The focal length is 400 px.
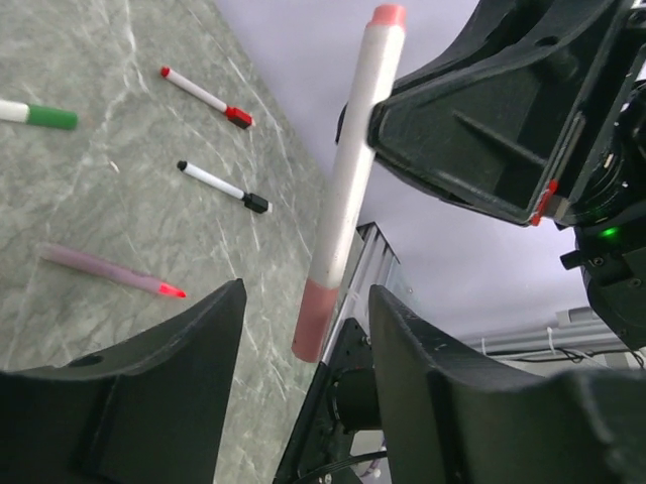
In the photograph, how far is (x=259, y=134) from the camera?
461mm

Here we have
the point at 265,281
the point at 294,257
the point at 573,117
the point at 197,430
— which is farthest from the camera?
the point at 294,257

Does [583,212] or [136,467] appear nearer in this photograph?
[136,467]

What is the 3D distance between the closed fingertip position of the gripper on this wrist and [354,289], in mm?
392

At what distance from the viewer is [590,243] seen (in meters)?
0.24

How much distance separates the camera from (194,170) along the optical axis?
13.91 inches

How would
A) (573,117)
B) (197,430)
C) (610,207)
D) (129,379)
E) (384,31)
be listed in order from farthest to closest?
1. (610,207)
2. (573,117)
3. (384,31)
4. (197,430)
5. (129,379)

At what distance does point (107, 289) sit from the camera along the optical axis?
271 mm

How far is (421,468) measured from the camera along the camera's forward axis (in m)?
0.07

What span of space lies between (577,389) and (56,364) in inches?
10.91

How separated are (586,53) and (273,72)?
0.45 m

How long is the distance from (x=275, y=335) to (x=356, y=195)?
0.29m

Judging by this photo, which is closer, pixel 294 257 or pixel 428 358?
pixel 428 358

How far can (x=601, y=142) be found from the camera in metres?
0.16

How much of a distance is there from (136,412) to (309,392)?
36.7 cm

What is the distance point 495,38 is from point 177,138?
0.28 metres

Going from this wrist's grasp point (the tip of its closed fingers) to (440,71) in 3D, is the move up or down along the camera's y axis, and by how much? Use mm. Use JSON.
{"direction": "up", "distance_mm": 84}

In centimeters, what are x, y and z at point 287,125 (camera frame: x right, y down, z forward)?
(-4.5, -15.5, 51.5)

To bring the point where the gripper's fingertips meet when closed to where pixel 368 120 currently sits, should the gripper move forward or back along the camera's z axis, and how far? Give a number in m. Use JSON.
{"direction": "back", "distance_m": 0.025}

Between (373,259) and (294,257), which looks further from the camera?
(373,259)

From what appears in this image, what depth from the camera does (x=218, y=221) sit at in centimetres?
37.2

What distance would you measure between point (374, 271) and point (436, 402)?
21.24 inches

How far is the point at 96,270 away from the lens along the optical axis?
0.27 metres

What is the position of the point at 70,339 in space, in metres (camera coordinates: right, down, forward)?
(-0.157, 0.059, 0.244)

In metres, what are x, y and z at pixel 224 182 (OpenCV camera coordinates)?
(-0.094, -0.060, 0.381)

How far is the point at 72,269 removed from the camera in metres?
0.26

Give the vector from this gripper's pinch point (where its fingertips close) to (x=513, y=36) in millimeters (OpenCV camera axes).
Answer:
(89, -108, 21)
